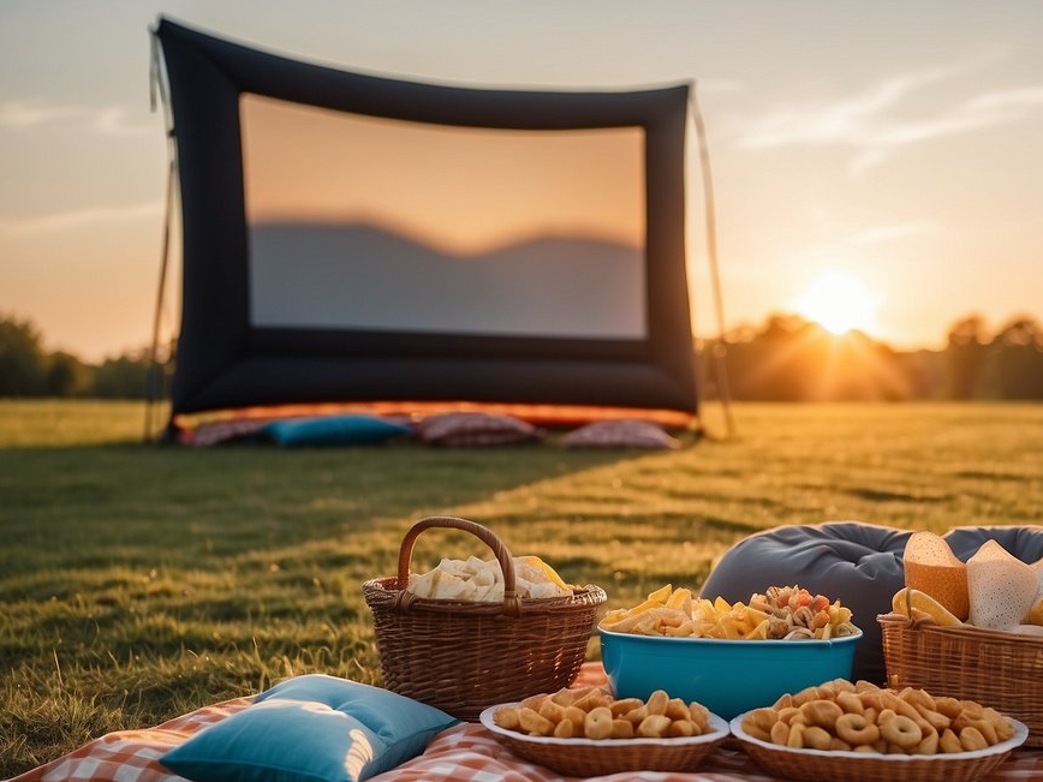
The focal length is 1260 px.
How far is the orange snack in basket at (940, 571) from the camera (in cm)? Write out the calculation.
Edge pixels: (912, 534), (966, 620)
Real size: about 24.5 cm
Apparent size = sqrt((966 - 912)^2 + (620 - 534)^2) = 102 px
Depth = focal length * real size / apparent size = 1260 * 24.5 / 102 = 302.6 cm
